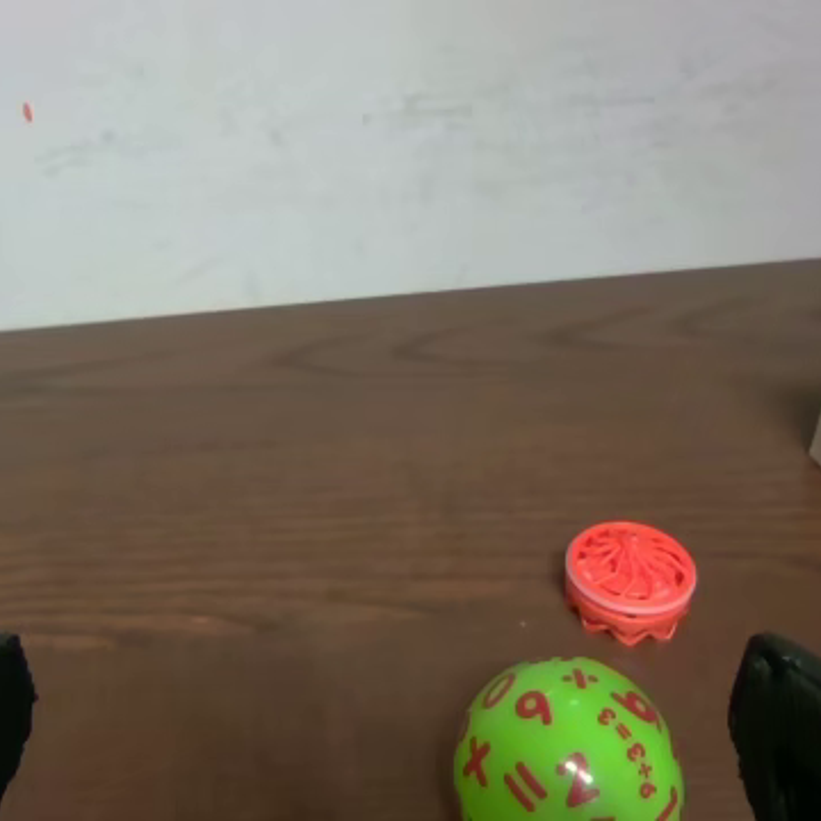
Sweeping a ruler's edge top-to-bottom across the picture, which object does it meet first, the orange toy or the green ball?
the orange toy
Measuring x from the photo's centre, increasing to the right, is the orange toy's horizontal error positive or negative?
positive
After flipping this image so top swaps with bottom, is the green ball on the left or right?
right
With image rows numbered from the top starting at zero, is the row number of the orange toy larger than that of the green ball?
no
